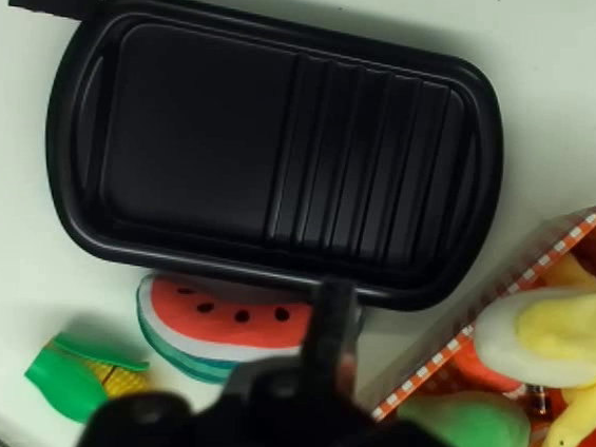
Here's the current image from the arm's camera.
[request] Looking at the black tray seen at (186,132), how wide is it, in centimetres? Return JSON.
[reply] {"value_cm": 15.4}
